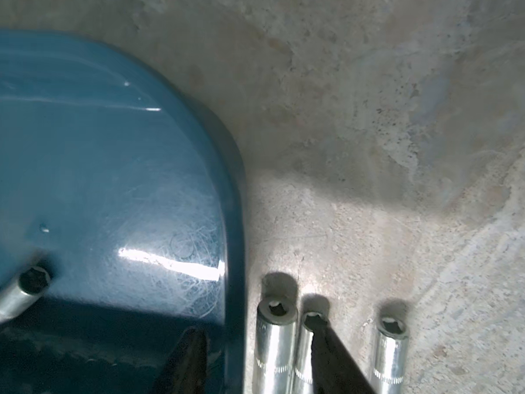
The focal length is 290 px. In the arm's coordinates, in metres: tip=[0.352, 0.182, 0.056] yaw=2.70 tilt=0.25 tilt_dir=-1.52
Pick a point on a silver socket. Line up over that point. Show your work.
Silver socket: pixel (277, 320)
Going straight down, the gripper lands at: (267, 258)
Error right in the picture ~ 0.006 m
Error up in the picture ~ -0.022 m
Picture right, in the arm's axes = (cos(yaw), sin(yaw)) = (cos(2.70), sin(2.70)) = (-0.904, 0.427)
Picture up, in the arm's axes = (-sin(yaw), cos(yaw)) = (-0.427, -0.904)
Move = error right * picture right + error up * picture up = 0.006 * (-0.904, 0.427) + (-0.022) * (-0.427, -0.904) = (0.004, 0.022) m
Goal = tip + move = (0.352, 0.182) + (0.004, 0.022) = (0.356, 0.204) m
Length of the move = sqrt(0.004**2 + 0.022**2) = 0.022 m
Lined up before the move (within 0.02 m)? 0.022 >= 0.02, so no
